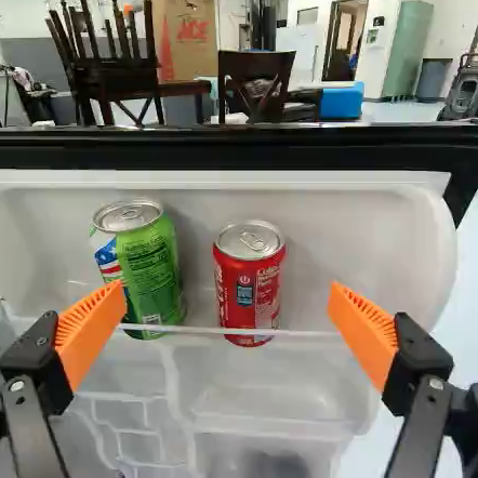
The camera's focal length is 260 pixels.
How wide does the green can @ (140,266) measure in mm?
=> about 58 millimetres
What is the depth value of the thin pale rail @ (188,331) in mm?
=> about 217 millimetres
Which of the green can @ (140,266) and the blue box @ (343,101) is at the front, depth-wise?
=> the green can
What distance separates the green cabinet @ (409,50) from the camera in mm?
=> about 5378 millimetres
